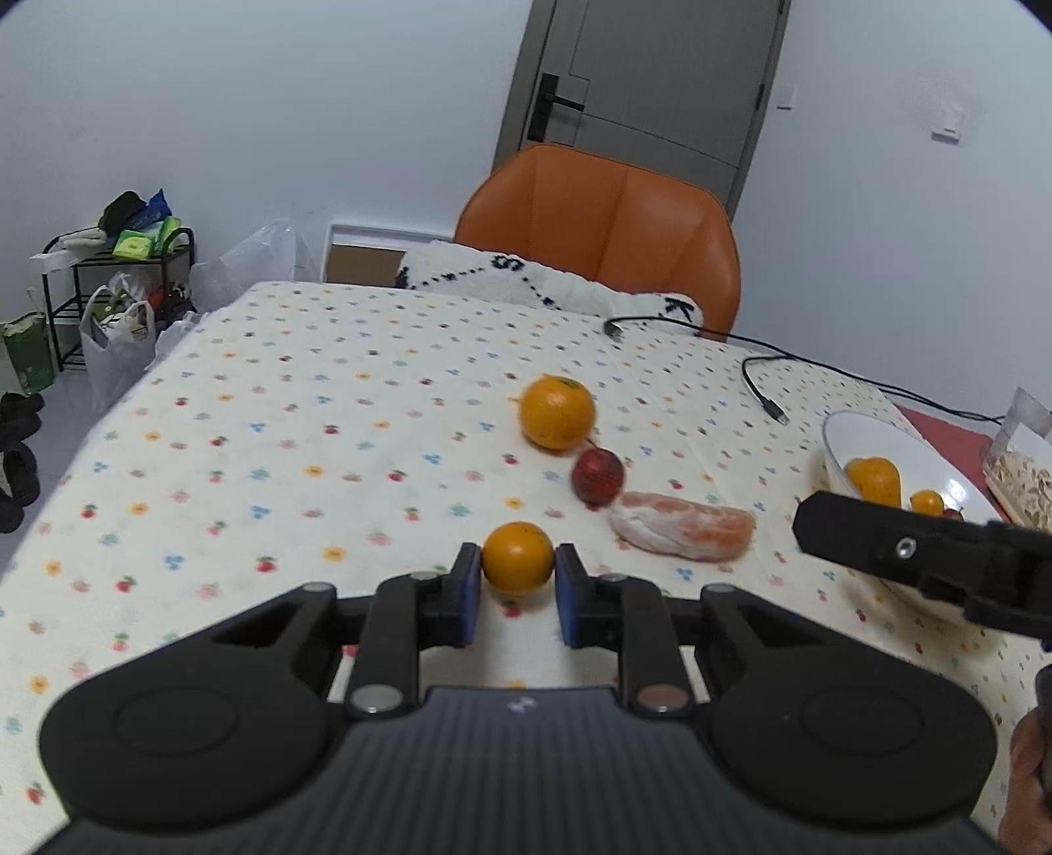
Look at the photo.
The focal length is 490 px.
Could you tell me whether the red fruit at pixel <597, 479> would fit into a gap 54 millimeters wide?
yep
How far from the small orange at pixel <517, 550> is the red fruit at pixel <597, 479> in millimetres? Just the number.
78
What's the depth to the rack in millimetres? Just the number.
1248
